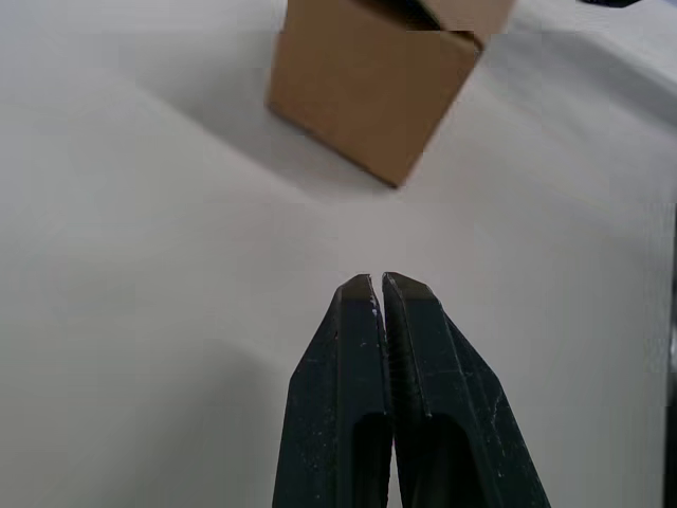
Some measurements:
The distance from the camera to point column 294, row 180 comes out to 16.5 cm.
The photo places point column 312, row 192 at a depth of 16.5 cm.
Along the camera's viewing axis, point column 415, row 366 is 6.4 cm out.
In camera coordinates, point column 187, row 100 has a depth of 16.9 cm.
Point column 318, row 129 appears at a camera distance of 17.7 cm.
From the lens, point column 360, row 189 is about 17.4 cm away.
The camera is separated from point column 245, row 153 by 16.4 cm.
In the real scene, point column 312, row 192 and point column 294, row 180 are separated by 0.9 cm, point to point.
